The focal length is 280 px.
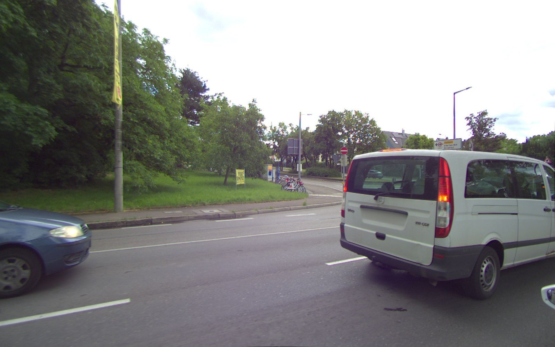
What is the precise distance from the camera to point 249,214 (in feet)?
37.5

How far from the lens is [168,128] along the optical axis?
16.3m

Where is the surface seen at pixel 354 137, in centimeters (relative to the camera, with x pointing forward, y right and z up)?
(5033, 1325, 645)

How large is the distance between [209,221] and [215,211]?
1710mm

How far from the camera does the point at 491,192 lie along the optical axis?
371cm

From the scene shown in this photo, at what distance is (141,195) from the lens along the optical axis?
13.8 meters

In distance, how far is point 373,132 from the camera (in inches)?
1927

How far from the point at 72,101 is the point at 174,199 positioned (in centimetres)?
936

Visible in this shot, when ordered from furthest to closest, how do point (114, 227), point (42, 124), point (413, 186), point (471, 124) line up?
point (471, 124)
point (42, 124)
point (114, 227)
point (413, 186)

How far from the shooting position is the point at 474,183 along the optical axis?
3602 millimetres

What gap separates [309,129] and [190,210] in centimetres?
5220

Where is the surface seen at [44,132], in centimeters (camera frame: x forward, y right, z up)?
(949, -783, 140)

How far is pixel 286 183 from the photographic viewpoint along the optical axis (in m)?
21.3

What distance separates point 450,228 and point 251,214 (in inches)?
350

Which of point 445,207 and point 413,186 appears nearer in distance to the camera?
point 445,207

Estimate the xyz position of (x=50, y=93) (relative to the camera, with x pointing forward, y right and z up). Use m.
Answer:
(11.36, -9.15, 3.14)

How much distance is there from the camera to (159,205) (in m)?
12.4

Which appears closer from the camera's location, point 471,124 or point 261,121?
point 261,121

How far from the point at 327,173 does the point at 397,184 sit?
46053 millimetres

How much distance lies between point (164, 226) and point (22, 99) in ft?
21.4

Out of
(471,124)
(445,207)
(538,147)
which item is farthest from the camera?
(471,124)

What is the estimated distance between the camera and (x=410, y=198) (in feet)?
11.4

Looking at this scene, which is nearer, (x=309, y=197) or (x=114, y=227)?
(x=114, y=227)
